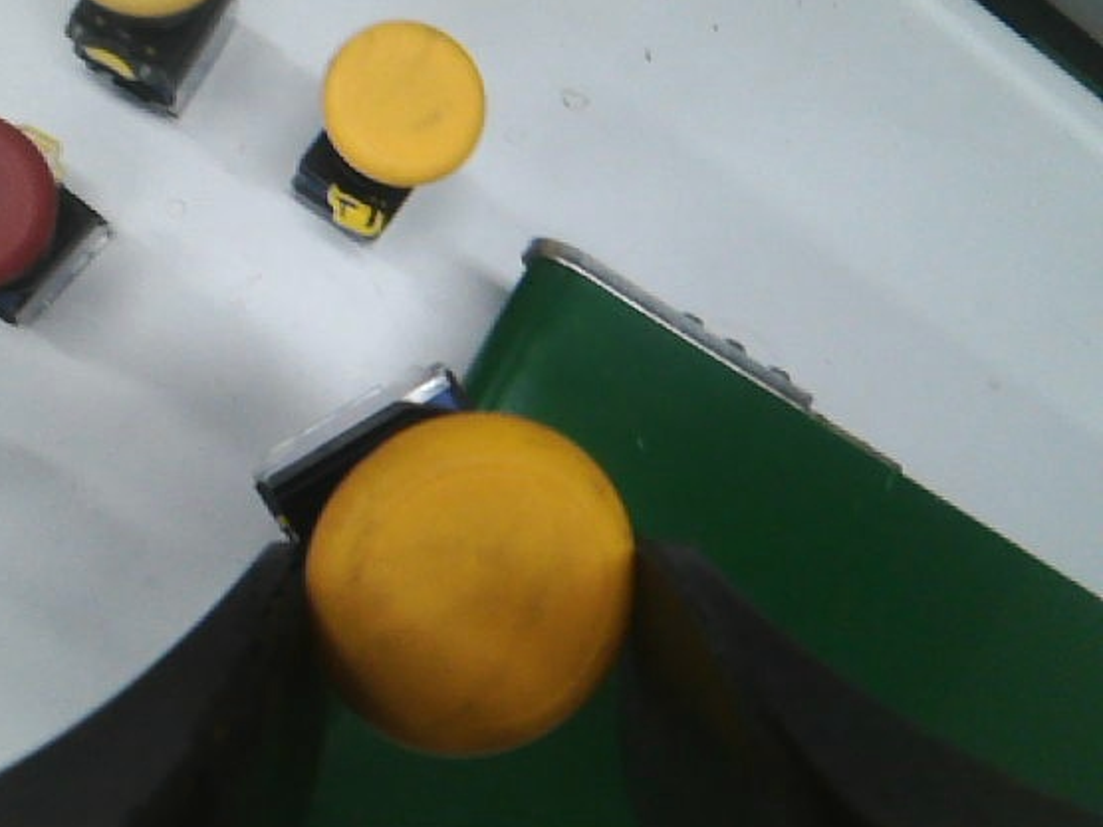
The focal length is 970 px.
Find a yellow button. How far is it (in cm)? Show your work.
Position in the image: (403, 92)
Endpoints: (404, 22), (404, 187)
Apparent size = 187 − 22 = 165 px
True size ≈ 3.7 cm
Depth = focal length × true size ÷ apparent size = 970 × 3.7 ÷ 165 = 21.8 cm
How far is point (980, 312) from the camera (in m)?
0.34
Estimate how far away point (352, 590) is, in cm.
10.9
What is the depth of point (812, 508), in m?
0.25
